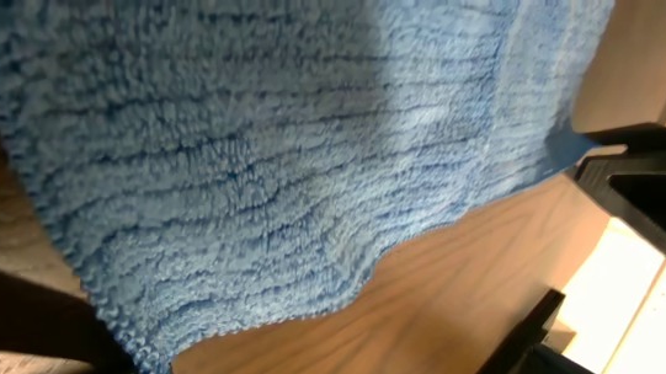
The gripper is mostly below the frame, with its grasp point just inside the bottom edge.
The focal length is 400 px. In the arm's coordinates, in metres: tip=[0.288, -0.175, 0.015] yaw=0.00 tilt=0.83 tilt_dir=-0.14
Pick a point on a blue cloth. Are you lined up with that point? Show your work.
Blue cloth: at (250, 137)
Where the gripper would land if lowered straight down: (271, 313)
Gap right in the image: about 0.001 m
Gap up in the image: about 0.050 m
Image right, in the arm's axes = (cos(yaw), sin(yaw)) = (cos(0.00), sin(0.00)) = (1.000, 0.000)
Image up, in the arm's axes = (-sin(yaw), cos(yaw)) = (0.000, 1.000)
Move = gap right * image right + gap up * image up = 0.001 * (1.000, 0.000) + 0.050 * (0.000, 1.000) = (0.001, 0.050) m
Goal = tip + move = (0.288, -0.175) + (0.001, 0.050) = (0.289, -0.125) m
Distance to move = sqrt(0.001^2 + 0.050^2) = 0.050 m
Lined up (within 0.02 m)? 0.050 >= 0.02, so no
